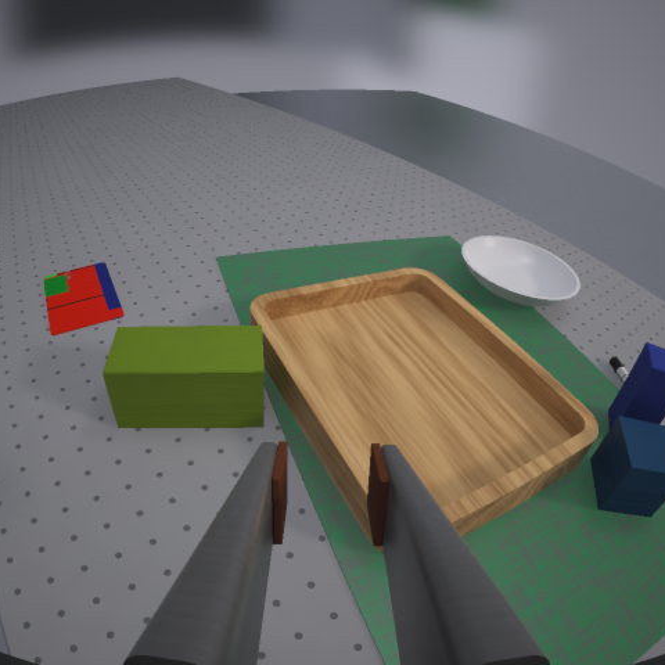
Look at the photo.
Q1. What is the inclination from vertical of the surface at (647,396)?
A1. around 0°

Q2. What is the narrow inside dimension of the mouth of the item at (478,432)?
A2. around 4.9 inches

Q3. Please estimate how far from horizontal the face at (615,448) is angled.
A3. around 90°

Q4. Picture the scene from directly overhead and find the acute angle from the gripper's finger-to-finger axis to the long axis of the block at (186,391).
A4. around 8°

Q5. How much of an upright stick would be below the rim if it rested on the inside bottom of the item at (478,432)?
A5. around 0.6 inches

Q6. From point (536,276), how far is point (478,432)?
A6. around 8.6 inches

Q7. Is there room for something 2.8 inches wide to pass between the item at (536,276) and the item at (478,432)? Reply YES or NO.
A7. NO

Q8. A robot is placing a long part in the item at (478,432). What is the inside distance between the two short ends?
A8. around 6.5 inches

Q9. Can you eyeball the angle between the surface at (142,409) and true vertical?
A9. around 0°

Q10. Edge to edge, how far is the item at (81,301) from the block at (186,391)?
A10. around 2.6 inches

